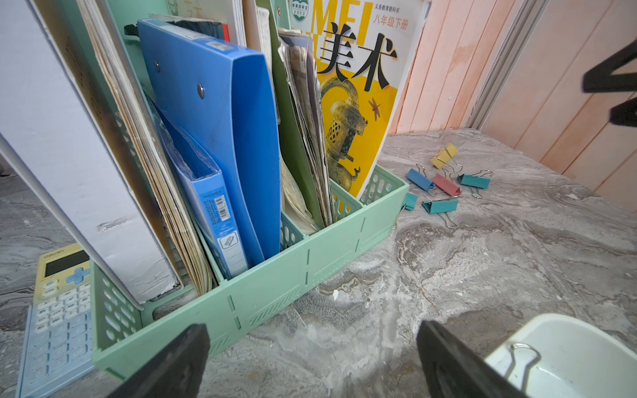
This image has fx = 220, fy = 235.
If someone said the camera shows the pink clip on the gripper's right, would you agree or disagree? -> agree
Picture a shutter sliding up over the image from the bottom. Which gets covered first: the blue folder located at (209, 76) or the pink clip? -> the pink clip
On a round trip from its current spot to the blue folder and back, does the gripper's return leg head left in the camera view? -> no
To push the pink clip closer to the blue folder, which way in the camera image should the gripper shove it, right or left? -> left
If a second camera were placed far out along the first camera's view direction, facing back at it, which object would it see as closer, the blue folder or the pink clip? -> the pink clip
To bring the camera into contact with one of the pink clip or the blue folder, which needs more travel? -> the pink clip
